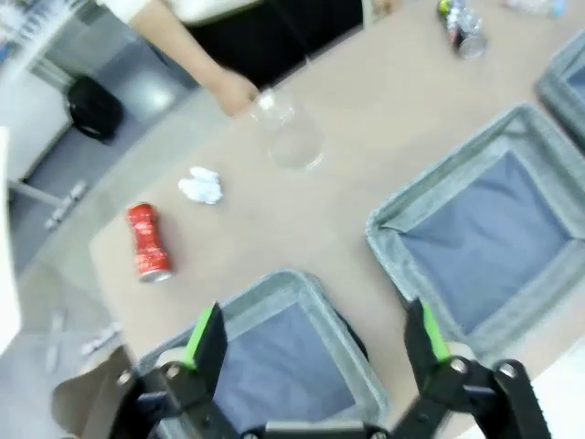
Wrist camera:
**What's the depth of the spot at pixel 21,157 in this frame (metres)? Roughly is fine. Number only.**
1.95

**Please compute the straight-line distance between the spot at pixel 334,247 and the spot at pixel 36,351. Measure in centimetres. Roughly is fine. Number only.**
250

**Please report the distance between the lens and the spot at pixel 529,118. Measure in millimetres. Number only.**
340

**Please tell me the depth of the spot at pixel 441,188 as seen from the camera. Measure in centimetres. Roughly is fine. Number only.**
40

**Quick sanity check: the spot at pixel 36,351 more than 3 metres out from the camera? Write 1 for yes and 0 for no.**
0

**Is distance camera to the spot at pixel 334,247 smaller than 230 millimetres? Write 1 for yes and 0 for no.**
0

